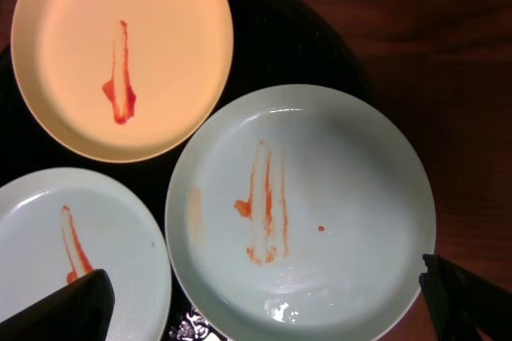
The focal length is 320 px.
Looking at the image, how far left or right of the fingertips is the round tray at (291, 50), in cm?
Right 2.5 centimeters.
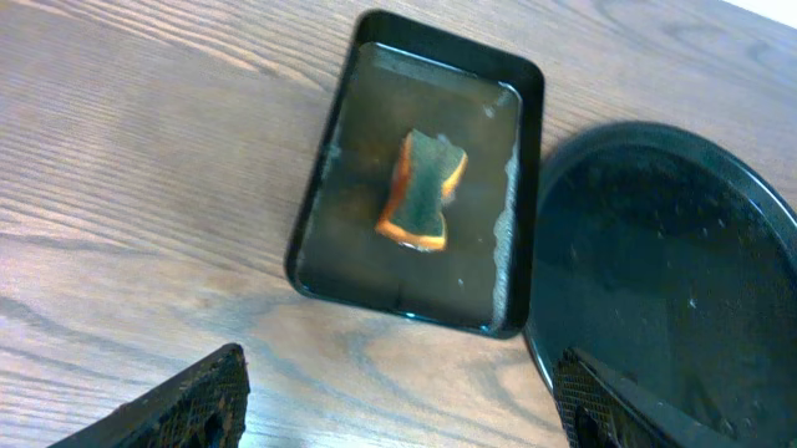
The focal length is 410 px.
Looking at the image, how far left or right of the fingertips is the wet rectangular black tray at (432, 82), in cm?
Right 3.0 centimeters.
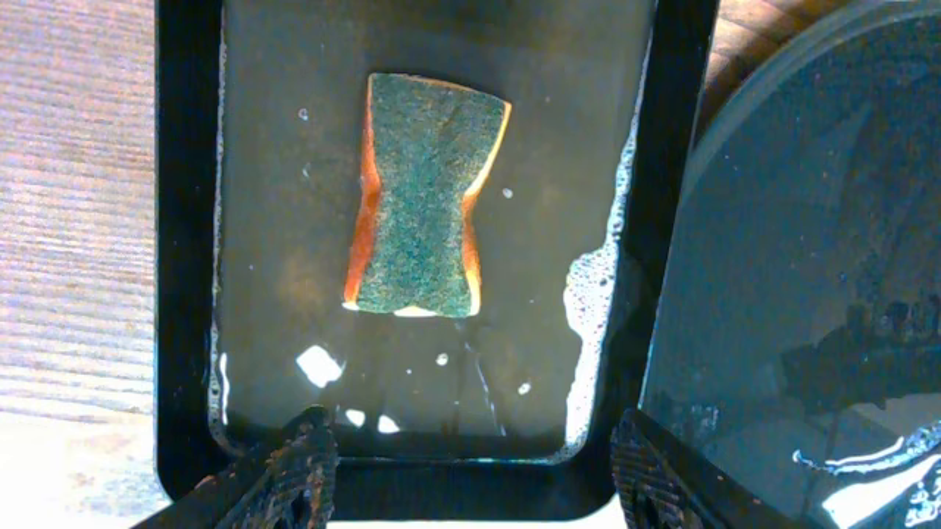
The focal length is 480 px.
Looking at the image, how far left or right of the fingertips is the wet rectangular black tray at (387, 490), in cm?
Left 3.7 centimeters.
